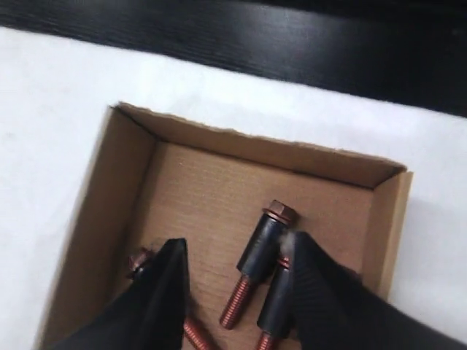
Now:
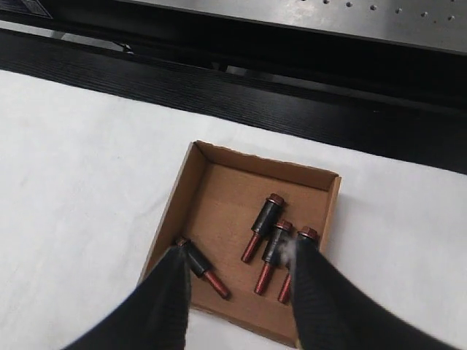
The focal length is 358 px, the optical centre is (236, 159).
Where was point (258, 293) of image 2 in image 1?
out of view
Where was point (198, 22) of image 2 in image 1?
out of view
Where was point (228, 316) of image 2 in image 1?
out of view
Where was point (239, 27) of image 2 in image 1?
out of view
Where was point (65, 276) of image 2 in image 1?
out of view
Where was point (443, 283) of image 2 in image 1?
out of view
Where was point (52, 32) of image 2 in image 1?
out of view
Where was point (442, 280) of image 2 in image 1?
out of view
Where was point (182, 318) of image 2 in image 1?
on the gripper
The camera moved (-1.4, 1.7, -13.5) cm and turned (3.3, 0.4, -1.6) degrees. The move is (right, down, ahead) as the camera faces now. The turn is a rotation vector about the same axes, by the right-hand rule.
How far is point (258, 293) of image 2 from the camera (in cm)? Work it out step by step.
In image 1: out of view, so can't triangulate
Depth ~ 34.1 cm
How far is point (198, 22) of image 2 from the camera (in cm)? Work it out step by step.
In image 1: out of view, so can't triangulate
Depth ~ 43.0 cm
